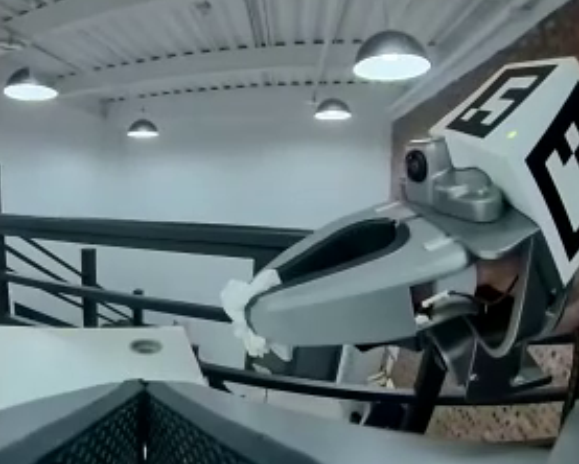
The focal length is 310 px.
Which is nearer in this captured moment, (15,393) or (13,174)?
(15,393)

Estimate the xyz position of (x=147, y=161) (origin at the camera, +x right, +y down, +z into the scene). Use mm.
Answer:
(-2562, -1359, 5466)

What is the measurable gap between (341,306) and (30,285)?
1079 millimetres

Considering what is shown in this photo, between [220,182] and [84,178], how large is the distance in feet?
8.203

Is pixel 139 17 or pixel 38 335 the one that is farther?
pixel 139 17

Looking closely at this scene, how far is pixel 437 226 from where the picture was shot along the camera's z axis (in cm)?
17.4

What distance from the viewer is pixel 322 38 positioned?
377.2cm

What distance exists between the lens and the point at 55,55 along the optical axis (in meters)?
3.092

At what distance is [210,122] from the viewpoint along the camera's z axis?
17.945 feet

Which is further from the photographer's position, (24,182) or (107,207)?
(107,207)

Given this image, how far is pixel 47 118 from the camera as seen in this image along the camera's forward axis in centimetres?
370.7

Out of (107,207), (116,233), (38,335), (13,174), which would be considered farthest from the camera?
(107,207)

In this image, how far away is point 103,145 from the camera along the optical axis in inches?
209.00

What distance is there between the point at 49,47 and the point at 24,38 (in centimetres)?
90.4

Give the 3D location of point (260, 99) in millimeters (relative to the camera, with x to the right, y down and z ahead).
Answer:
(-401, -2314, 5478)

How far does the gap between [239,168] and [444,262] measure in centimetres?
564.2

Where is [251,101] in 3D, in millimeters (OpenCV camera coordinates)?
(-548, -2288, 5470)

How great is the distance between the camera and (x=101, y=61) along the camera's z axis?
360.5 centimetres

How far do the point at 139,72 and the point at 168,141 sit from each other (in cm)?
171.6

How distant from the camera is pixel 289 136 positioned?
5596mm

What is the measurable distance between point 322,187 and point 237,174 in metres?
1.489

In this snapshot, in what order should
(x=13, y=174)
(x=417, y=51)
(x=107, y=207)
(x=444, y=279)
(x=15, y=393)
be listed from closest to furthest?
(x=444, y=279), (x=15, y=393), (x=417, y=51), (x=13, y=174), (x=107, y=207)

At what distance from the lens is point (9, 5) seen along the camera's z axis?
1852 mm
